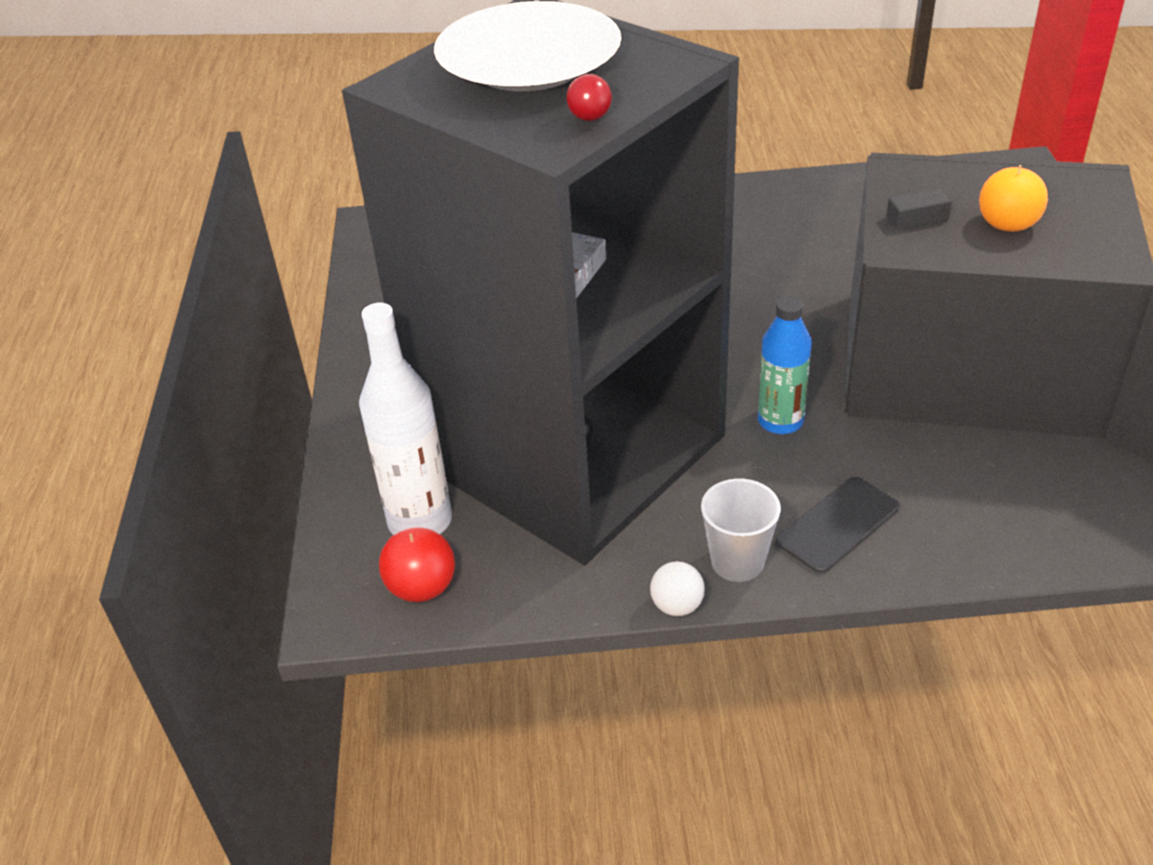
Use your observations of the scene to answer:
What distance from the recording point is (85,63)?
429.2cm

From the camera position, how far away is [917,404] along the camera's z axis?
4.889 feet

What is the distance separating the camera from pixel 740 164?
11.695 ft

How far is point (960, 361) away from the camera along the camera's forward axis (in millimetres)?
1435

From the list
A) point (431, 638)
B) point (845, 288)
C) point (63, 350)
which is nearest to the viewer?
point (431, 638)

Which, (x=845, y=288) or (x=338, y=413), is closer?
(x=338, y=413)

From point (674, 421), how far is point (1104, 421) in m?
0.508

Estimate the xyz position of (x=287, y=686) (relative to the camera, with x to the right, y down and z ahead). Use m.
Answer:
(-0.433, 0.381, 1.840)

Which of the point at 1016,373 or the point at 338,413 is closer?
the point at 1016,373

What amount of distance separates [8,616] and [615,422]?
5.125ft

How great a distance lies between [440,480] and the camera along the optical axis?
1375 mm

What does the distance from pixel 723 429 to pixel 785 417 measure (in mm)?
75

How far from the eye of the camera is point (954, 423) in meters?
1.499

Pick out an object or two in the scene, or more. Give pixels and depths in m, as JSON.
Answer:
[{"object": "cup", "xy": [739, 516], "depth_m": 1.356}, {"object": "plate", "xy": [527, 44], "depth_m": 1.210}]

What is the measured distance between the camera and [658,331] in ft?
4.186

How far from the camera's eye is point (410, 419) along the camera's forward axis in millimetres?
1288

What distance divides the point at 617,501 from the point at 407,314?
32.3 centimetres

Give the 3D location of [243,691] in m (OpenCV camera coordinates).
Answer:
(-0.433, 0.337, 1.595)
